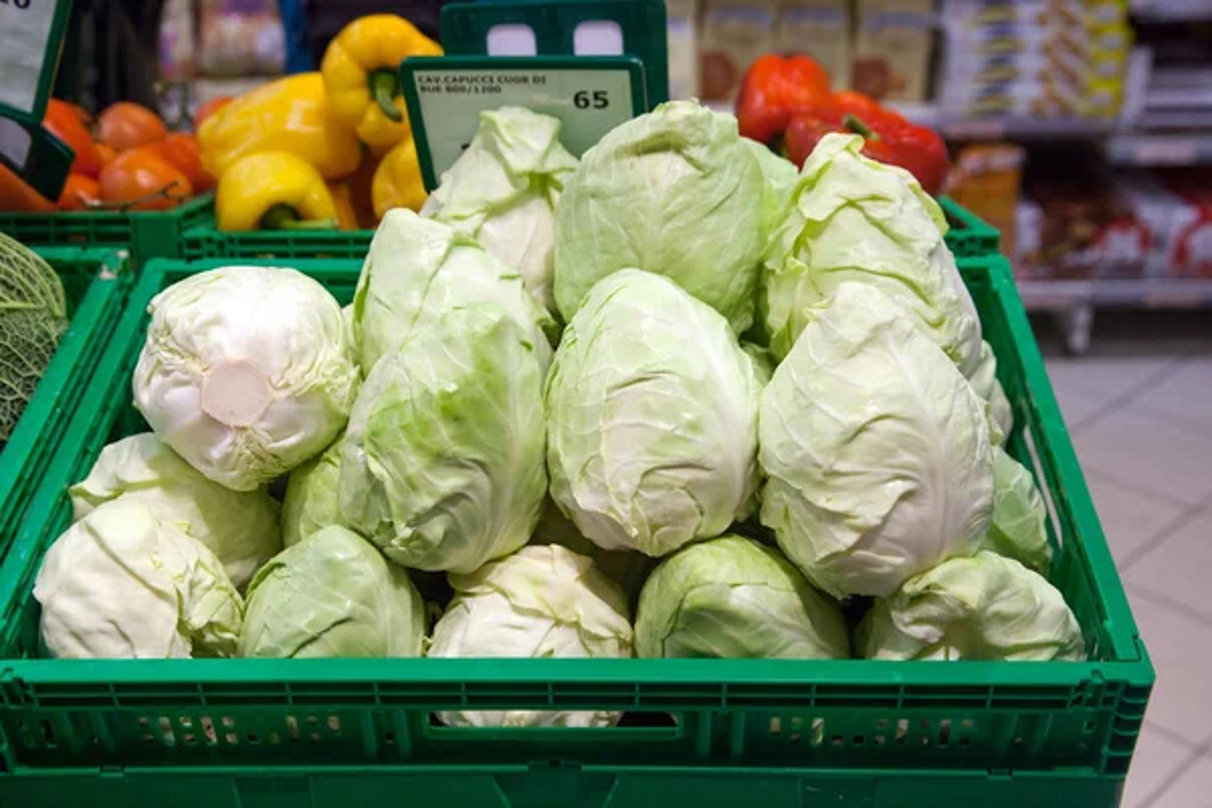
Need the farther of the surface at <667, 536> and the red bell pepper near <877, 138> from the camera.
Answer:
the red bell pepper near <877, 138>
Need the farther of the yellow bell pepper near <281, 128> and the green cabbage near <873, 449> from the camera.
Answer:
the yellow bell pepper
Need the farther of the surface at <435, 689> and the surface at <346, 69> from the camera.
Answer:
the surface at <346, 69>
